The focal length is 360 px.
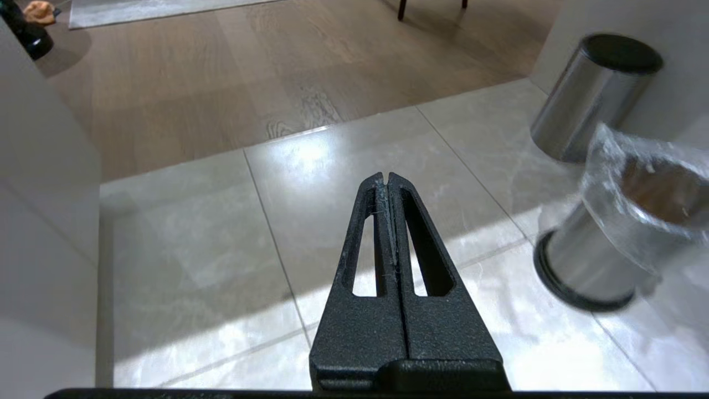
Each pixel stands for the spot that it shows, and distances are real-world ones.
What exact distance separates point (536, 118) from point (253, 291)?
104.7cm

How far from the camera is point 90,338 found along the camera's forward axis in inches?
25.05

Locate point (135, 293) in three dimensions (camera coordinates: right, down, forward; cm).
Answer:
(-49.8, 19.7, 82.1)

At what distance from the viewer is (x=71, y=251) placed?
65.8 centimetres

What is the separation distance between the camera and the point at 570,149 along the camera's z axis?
3.630 feet

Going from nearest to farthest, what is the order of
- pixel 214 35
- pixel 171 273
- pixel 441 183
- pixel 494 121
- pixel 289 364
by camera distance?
pixel 289 364, pixel 171 273, pixel 441 183, pixel 494 121, pixel 214 35

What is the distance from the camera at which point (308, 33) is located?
1.706 m

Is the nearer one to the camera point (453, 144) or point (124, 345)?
point (124, 345)

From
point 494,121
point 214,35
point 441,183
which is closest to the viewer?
point 441,183

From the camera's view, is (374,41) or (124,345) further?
(374,41)

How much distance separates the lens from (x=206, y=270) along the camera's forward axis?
86.3cm

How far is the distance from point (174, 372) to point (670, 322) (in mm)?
1082

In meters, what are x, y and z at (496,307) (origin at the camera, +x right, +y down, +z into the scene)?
(0.325, 0.231, 0.825)

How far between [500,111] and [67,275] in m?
1.326

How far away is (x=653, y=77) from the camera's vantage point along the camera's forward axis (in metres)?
0.917

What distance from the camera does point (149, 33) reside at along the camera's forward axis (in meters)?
1.670

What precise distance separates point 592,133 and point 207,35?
1.612m

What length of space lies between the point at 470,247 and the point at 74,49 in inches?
72.00

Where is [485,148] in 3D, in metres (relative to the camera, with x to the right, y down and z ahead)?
(0.430, -0.191, 1.179)

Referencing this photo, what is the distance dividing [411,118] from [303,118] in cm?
38.0

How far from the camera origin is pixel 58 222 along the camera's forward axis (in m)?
0.643

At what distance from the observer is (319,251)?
0.907 m

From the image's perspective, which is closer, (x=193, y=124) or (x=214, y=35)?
(x=193, y=124)
